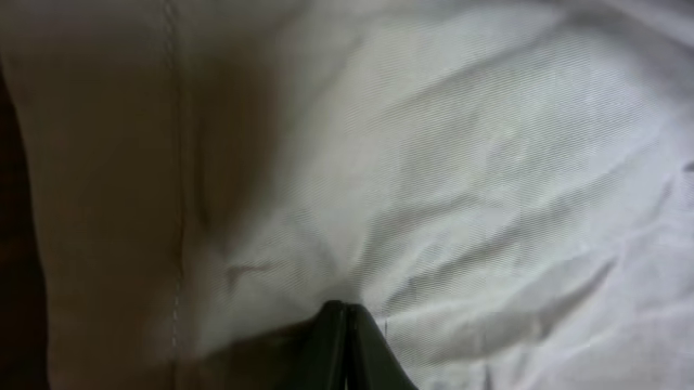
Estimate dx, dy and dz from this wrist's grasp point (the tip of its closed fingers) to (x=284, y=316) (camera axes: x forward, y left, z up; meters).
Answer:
(0.002, 0.017, 0.000)

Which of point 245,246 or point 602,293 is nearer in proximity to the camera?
point 245,246

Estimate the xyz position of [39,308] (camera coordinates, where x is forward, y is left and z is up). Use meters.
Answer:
(0.088, 0.078, -0.028)

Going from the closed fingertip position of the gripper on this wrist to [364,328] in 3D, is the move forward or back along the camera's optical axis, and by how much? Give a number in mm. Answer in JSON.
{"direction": "back", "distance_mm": 19}

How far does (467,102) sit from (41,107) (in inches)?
4.30

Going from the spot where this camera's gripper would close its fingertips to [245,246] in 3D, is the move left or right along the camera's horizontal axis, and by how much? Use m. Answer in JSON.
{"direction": "left", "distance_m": 0.026}

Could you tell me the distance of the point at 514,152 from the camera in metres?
0.108

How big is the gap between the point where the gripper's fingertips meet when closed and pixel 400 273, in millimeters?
21

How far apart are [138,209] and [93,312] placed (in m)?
0.029

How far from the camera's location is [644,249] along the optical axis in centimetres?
12.6

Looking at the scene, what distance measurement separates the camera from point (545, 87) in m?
0.108

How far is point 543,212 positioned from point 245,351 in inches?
4.00

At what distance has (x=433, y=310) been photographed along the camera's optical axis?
109 mm

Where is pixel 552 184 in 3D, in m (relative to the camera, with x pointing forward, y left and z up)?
(0.115, -0.067, 0.004)

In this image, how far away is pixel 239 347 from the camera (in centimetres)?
9.7

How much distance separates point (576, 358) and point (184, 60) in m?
0.158

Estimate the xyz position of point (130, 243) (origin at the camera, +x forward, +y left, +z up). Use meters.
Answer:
(0.090, 0.056, -0.012)

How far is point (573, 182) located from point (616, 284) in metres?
0.043

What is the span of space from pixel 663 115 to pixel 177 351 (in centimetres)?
16.9

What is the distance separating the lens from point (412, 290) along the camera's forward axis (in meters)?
0.106

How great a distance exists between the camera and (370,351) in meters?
0.066

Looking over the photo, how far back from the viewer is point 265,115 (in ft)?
0.298

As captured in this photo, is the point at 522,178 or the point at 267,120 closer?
the point at 267,120

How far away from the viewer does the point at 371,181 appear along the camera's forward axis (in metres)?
0.098
